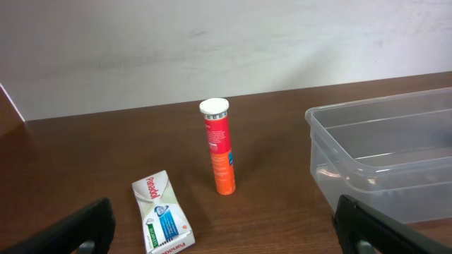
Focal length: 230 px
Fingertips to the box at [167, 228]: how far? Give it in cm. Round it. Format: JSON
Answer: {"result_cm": 18}
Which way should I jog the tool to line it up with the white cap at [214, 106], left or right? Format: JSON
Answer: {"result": "left"}
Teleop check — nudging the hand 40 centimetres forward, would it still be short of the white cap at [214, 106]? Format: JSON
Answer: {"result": false}
